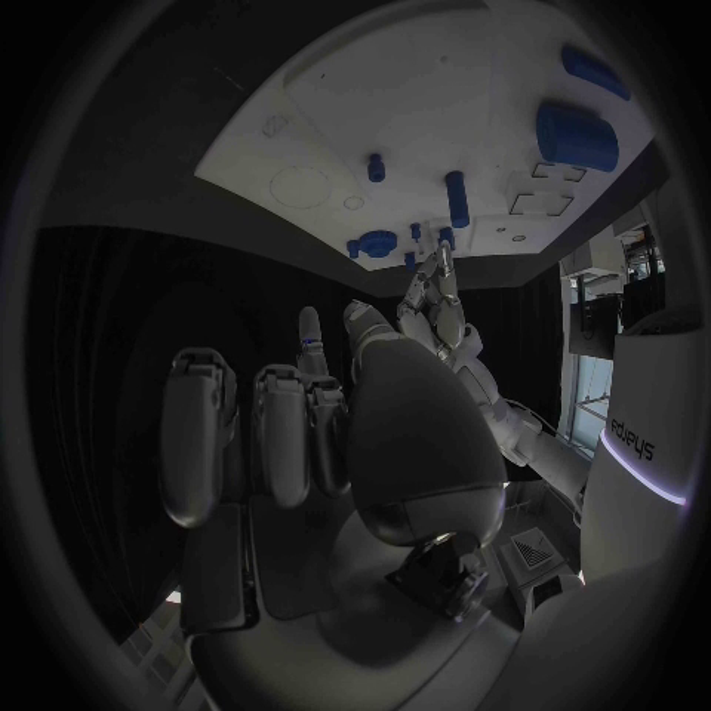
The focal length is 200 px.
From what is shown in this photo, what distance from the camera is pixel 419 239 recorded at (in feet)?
0.953

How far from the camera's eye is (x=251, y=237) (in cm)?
25.6

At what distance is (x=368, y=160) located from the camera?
0.125 metres

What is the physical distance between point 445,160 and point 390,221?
128 mm

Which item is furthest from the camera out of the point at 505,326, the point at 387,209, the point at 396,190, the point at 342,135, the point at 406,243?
the point at 505,326

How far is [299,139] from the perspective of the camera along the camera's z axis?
11.3 cm

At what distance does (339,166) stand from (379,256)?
6.74 inches

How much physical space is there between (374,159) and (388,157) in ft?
0.042

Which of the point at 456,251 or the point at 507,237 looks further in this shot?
the point at 456,251

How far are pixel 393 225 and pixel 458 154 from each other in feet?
0.484

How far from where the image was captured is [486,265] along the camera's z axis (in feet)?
1.308

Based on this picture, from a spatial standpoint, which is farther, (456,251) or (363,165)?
(456,251)

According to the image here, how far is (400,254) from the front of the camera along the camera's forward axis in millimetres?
355

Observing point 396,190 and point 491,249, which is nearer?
point 396,190

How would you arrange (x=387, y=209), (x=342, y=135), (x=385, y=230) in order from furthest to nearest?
(x=385, y=230), (x=387, y=209), (x=342, y=135)

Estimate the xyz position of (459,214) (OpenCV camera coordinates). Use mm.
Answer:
(89, -92, 133)

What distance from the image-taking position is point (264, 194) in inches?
6.59

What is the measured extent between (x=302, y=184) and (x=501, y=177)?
0.198 m

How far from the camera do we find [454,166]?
12.2 centimetres

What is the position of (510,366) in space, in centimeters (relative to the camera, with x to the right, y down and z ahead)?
(105.3, 6.6, 106.6)

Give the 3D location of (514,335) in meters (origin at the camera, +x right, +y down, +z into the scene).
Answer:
(1.108, -0.101, 1.075)

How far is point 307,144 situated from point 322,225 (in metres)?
0.128

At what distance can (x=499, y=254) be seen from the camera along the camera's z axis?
305 mm
